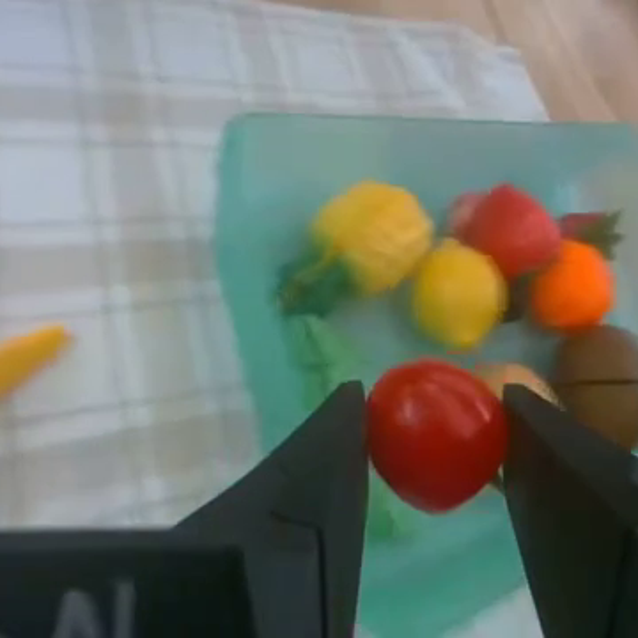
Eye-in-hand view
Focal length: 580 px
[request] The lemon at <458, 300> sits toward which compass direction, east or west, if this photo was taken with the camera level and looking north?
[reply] east
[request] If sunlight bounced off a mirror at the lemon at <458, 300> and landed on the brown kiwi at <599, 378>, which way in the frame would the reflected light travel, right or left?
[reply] right
